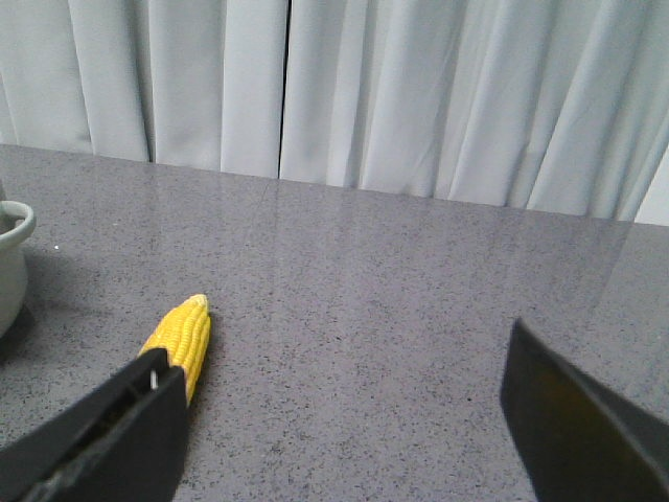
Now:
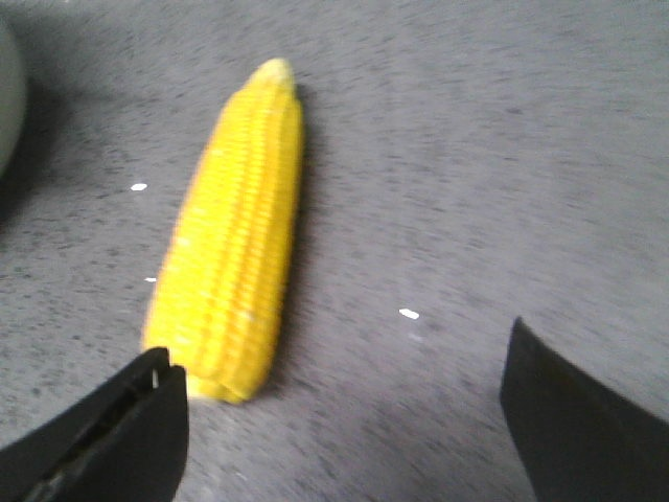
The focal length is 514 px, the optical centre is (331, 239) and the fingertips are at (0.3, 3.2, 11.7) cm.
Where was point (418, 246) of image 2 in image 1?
[272, 406]
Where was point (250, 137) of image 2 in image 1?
[181, 329]
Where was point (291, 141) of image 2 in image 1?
[204, 337]
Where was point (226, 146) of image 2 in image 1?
[165, 333]
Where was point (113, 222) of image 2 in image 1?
[66, 383]
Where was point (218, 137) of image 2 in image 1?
[160, 328]
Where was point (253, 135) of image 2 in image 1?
[183, 329]
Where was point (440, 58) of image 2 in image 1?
[299, 306]
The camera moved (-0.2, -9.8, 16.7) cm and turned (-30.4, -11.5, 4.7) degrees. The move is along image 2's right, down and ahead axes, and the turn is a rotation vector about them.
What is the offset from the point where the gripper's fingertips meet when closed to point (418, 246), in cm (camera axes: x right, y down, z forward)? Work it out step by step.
In image 1: (272, 406)
Lens distortion: small
Without the rotation = (272, 406) rotated by (30.4, 11.5, -4.7) degrees = (380, 125)
Parallax in y = 125 − 246 = -121 px
Pixels from centre = 125 − 239 = -114 px
Depth = (focal length × move down − pixels from centre × move ahead) ÷ parallax = (514 × (-9.8) − (-114) × 16.7) ÷ (-121) = (-5037.2 − (-1903.8)) ÷ (-121) = -3133.4 ÷ (-121) = 25.9 cm
Right of the camera = (x − centre x) × depth ÷ focal length = (418 − 331) × 25.9 ÷ 514 = 4.4 cm
Down from the camera = (y − centre y) × depth ÷ focal length = (246 − 239) × 25.9 ÷ 514 = 0.4 cm
From the fingertips = (right, down, depth) − fingertips = (4.4, 0.4, 25.9) − (0.3, 3.2, 11.7) = (4.1, -2.8, 14.2) cm
Is that point where the fingertips would close? no
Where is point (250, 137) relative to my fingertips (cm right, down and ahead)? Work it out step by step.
In image 1: (181, 329)
Lens distortion: small
Without the rotation = (181, 329) rotated by (30.4, 11.5, -4.7) degrees = (282, 57)
Parallax in y = 57 − 137 = -80 px
Pixels from centre = 57 − 239 = -182 px
Depth = (focal length × move down − pixels from centre × move ahead) ÷ parallax = (514 × (-9.8) − (-182) × 16.7) ÷ (-80) = (-5037.2 − (-3039.4)) ÷ (-80) = -1997.8 ÷ (-80) = 25.0 cm
Right of the camera = (x − centre x) × depth ÷ focal length = (250 − 331) × 25.0 ÷ 514 = -3.9 cm
Down from the camera = (y − centre y) × depth ÷ focal length = (137 − 239) × 25.0 ÷ 514 = -5.0 cm
From the fingertips = (right, down, depth) − fingertips = (-3.9, -5.0, 25.0) − (0.3, 3.2, 11.7) = (-4.2, -8.2, 13.3) cm
Is that point where the fingertips would close? no
